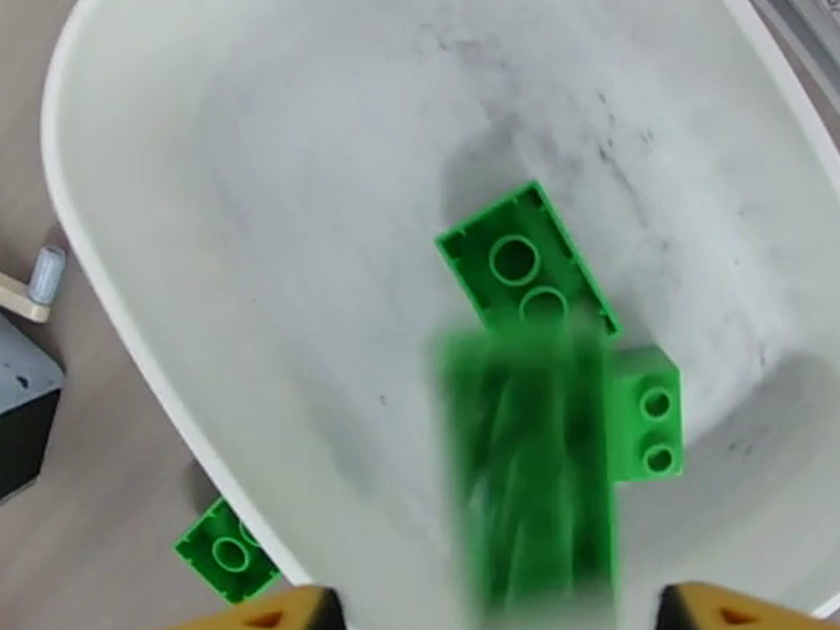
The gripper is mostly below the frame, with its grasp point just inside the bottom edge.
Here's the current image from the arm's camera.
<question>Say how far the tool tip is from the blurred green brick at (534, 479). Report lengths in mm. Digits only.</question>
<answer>69</answer>
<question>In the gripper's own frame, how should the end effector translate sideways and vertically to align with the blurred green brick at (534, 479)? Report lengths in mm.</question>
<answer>right: 3, down: 30</answer>
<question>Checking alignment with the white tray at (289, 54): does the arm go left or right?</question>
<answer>left</answer>
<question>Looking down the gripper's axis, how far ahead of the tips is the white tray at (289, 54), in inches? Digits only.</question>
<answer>6</answer>
